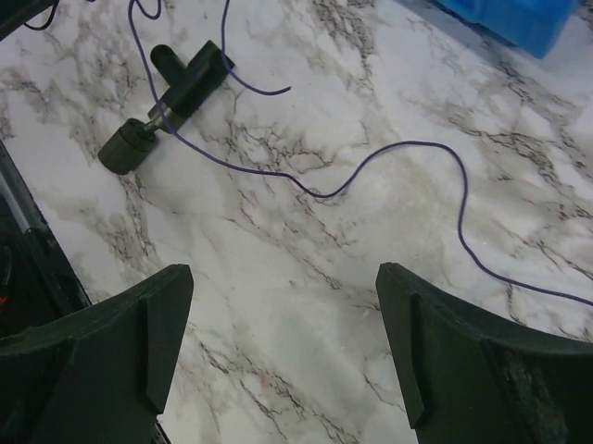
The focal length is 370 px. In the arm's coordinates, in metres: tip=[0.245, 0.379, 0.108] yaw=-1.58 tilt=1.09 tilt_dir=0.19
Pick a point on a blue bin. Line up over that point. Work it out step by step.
Blue bin: pixel (532, 23)
Spot straight below the gripper: (340, 278)
Error right in the image ≈ 0.109 m
Error up in the image ≈ 0.114 m
Image right, in the arm's axes = (cos(yaw), sin(yaw)) = (cos(-1.58), sin(-1.58)) = (-0.009, -1.000)
Image up, in the arm's axes = (-sin(yaw), cos(yaw)) = (1.000, -0.009)
Move = error right * image right + error up * image up = 0.109 * (-0.009, -1.000) + 0.114 * (1.000, -0.009) = (0.113, -0.110) m
Target = tip + move = (0.245, 0.379) + (0.113, -0.110) = (0.358, 0.269) m
Length of the move = sqrt(0.113^2 + (-0.110)^2) = 0.158 m
Already lined up (within 0.02 m)? 0.158 >= 0.02, so no
